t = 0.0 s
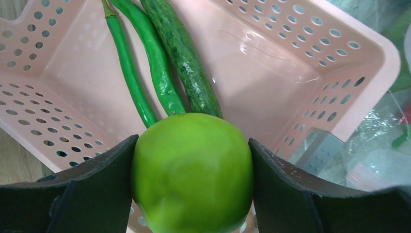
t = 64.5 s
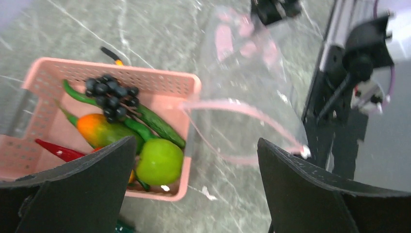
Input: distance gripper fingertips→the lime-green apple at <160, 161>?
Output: roughly 18.8 cm
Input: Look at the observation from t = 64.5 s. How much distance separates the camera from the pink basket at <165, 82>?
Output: It's 39.2 cm away.
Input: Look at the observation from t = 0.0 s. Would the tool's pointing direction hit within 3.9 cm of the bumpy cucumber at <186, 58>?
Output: yes
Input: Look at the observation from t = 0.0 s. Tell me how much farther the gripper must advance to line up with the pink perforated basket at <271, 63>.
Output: 9.8 cm more.
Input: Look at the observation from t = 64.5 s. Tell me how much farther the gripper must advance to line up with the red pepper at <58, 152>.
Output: 9.5 cm forward.
